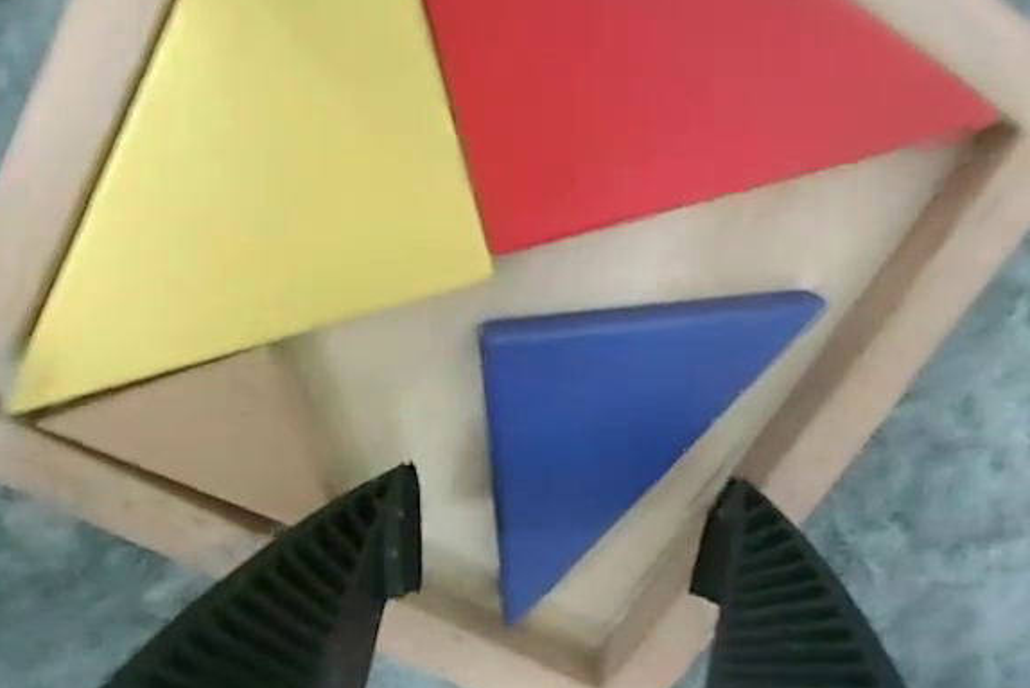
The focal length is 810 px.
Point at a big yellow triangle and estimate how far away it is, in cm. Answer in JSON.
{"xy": [270, 167], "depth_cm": 10.2}
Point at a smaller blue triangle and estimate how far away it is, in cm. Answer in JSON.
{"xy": [607, 412], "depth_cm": 11.9}
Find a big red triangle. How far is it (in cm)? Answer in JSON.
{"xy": [672, 58], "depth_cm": 10.0}
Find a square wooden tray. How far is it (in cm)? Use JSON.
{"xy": [8, 277], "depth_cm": 10.6}
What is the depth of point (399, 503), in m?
0.11
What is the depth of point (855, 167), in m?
0.11
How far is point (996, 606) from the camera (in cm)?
13.8
